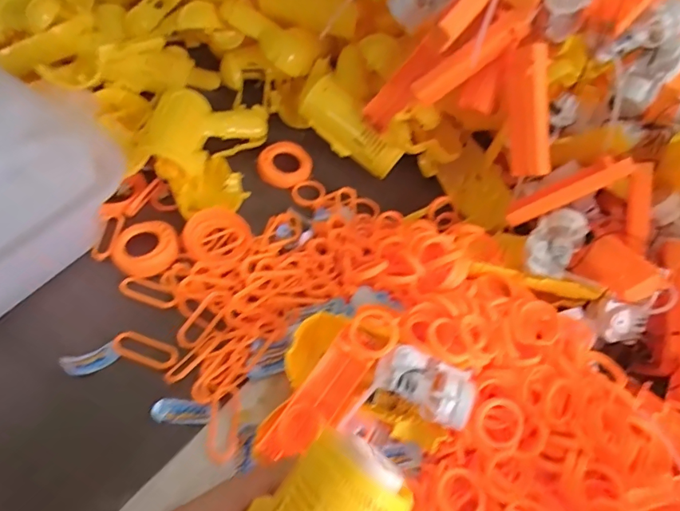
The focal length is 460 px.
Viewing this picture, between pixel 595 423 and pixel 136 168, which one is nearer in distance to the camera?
pixel 595 423

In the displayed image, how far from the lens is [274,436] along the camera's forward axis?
1.066 ft

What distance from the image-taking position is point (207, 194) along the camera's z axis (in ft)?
1.582

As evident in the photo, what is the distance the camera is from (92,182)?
371mm

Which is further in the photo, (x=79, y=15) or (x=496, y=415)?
(x=79, y=15)

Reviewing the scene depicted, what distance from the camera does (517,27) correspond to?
0.385m

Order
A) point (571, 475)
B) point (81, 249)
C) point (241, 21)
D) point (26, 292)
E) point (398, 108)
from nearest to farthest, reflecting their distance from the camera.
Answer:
point (571, 475)
point (26, 292)
point (81, 249)
point (398, 108)
point (241, 21)

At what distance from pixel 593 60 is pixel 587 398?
0.286m

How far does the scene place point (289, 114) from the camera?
0.564 meters

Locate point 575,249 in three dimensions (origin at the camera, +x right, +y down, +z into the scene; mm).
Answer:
(208, -5, 407)

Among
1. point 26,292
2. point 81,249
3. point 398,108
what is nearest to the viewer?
point 26,292

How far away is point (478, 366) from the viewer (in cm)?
33.8

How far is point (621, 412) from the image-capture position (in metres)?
0.350

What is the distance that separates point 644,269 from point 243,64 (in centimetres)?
48.0

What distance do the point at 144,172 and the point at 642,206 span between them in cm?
47.4

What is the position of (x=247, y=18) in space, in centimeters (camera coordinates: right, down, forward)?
(-10.5, -27.0, 52.4)

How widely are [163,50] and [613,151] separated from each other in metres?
0.486

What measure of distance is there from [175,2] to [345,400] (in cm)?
48.2

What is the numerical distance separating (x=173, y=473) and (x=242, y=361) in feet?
0.299

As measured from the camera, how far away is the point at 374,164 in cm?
49.6

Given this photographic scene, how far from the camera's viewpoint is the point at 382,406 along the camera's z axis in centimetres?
32.8

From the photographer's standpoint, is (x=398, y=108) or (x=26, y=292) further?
(x=398, y=108)

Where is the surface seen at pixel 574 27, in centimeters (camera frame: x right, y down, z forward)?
(20.7, -20.1, 40.6)
